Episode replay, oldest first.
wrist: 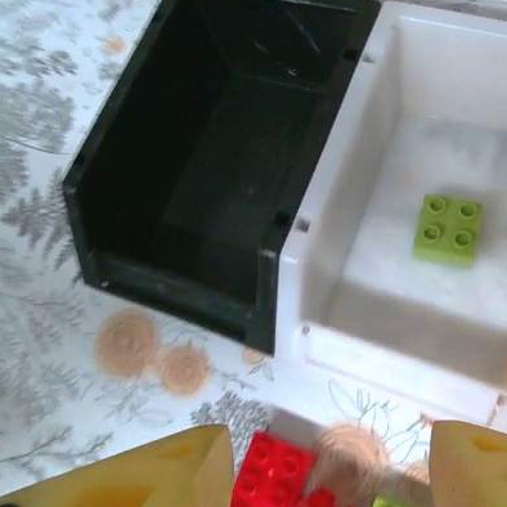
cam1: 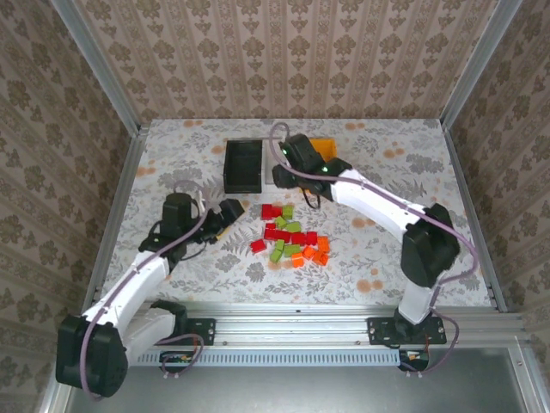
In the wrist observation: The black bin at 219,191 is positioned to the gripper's left.
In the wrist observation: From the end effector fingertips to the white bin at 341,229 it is 17.1 cm.
